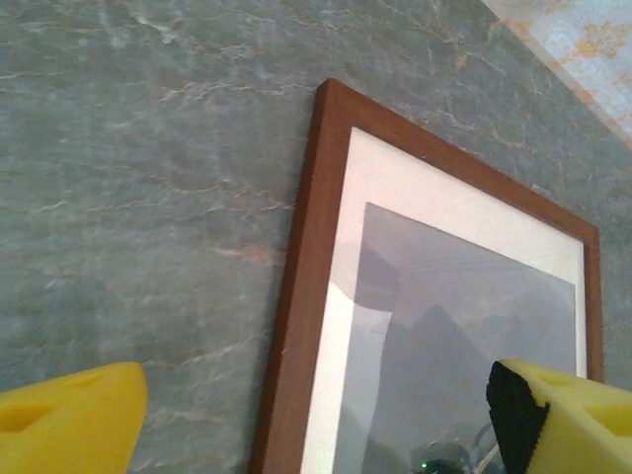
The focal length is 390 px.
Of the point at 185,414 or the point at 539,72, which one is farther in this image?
the point at 539,72

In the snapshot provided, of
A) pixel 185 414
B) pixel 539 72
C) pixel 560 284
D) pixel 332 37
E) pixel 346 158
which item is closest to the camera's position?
pixel 185 414

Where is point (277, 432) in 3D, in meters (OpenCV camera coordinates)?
(-0.016, 0.096, 0.191)

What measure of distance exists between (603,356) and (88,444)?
0.455 metres

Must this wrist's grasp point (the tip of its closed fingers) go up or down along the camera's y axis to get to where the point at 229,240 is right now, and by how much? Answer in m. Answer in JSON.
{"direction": "up", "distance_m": 0.033}

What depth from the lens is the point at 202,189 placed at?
0.652 ft

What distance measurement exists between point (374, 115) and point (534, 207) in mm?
197

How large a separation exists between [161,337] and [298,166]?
120mm

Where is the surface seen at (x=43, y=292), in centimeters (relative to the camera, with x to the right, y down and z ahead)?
(-11.0, 2.2, 15.8)

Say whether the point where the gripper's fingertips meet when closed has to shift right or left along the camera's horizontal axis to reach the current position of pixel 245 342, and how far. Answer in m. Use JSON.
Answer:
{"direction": "left", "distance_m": 0.035}

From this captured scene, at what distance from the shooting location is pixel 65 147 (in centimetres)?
16.9

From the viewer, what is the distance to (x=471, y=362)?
28.8cm

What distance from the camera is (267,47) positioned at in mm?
231

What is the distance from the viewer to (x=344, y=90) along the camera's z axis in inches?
9.39

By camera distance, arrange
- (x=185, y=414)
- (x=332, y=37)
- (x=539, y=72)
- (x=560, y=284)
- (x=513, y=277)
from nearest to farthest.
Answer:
(x=185, y=414)
(x=332, y=37)
(x=513, y=277)
(x=560, y=284)
(x=539, y=72)

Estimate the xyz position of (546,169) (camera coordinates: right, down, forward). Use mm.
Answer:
(235, -69, 385)

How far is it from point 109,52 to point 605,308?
0.498 m

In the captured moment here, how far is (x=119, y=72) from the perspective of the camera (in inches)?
7.29

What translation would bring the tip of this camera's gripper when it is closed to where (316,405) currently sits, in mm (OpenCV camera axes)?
(2, 58, 121)

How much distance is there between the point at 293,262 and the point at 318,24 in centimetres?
16.1

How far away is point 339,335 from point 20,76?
0.199 meters

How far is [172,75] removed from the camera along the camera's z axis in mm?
198

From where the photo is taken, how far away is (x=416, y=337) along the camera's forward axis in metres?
0.262

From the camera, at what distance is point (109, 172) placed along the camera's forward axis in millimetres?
177

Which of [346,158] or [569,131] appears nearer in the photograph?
[346,158]

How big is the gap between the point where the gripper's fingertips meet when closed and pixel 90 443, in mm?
48

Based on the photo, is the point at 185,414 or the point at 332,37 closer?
the point at 185,414
